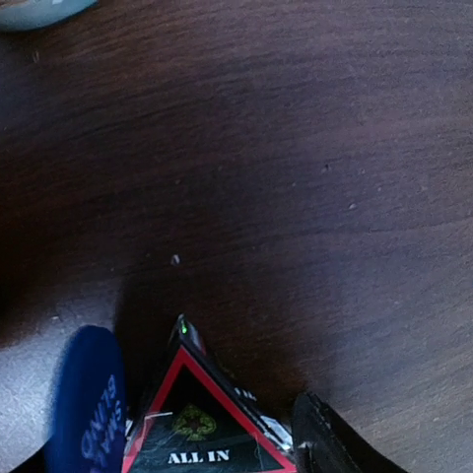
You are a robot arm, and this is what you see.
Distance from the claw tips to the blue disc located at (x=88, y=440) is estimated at 0.04 metres.
